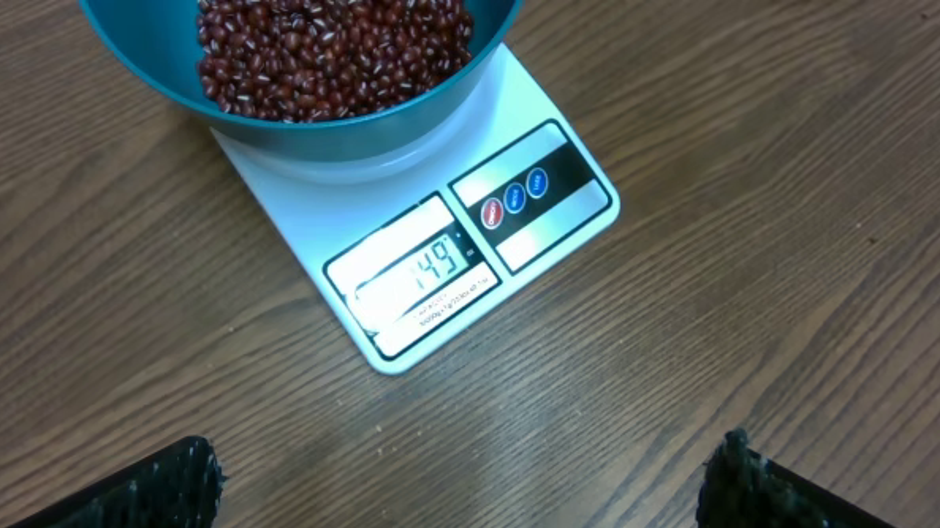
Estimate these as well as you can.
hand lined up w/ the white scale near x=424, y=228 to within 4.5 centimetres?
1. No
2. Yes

2

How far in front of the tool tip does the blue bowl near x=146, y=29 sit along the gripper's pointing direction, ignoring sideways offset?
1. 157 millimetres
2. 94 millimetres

1

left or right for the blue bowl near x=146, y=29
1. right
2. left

2

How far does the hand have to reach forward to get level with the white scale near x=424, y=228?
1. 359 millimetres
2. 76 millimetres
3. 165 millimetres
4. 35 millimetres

3

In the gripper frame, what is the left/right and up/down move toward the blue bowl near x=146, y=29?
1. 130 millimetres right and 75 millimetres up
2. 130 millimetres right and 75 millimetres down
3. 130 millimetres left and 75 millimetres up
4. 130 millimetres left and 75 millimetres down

3

